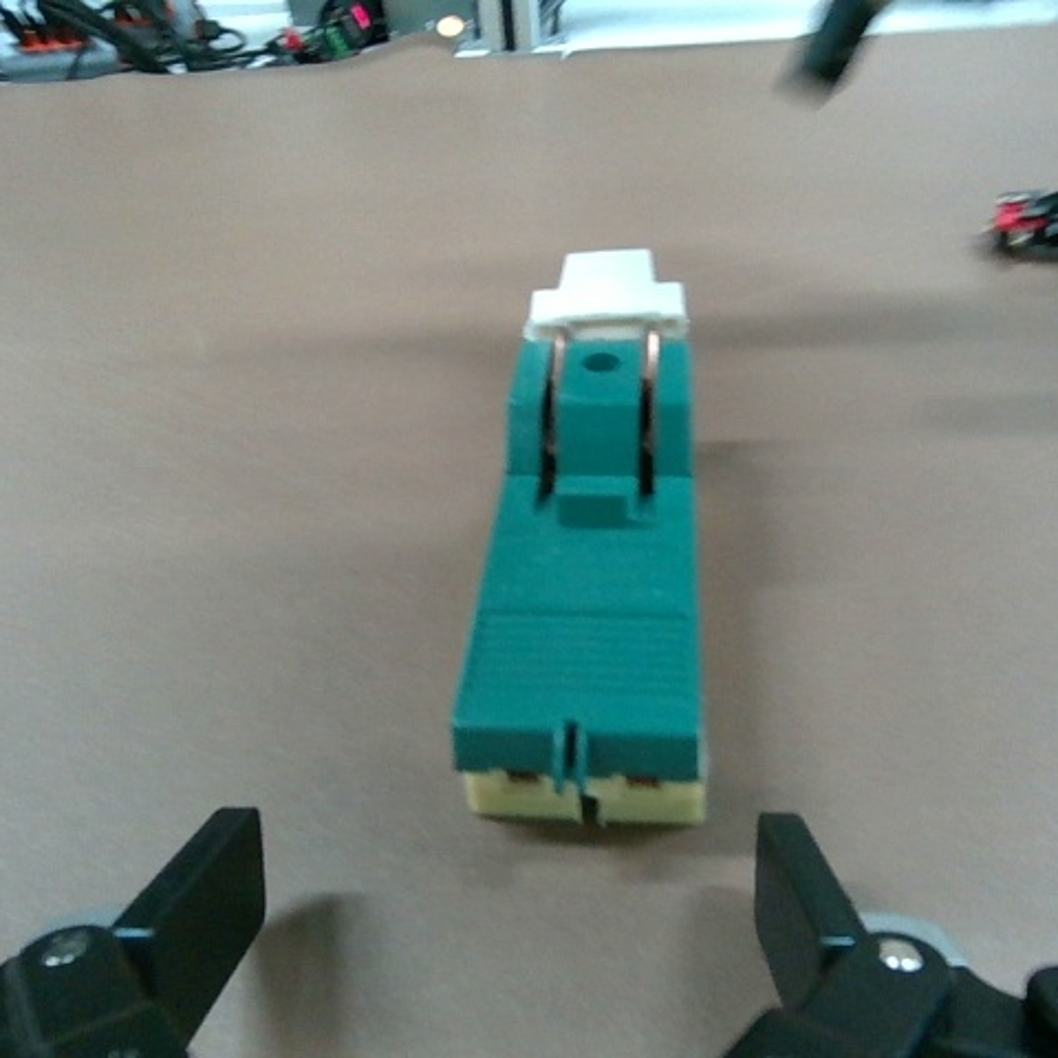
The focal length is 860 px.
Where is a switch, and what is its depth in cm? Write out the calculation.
Pixel: (591, 607)
Edge pixels: (492, 537), (695, 537)
Size in pixels = 695 − 492 = 203 px
True size ≈ 4.1 cm
Depth = focal length × true size / size in pixels = 860 × 4.1 / 203 = 17.4 cm
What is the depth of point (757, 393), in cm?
26.8
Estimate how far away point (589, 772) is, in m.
0.146
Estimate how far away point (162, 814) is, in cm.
16.7
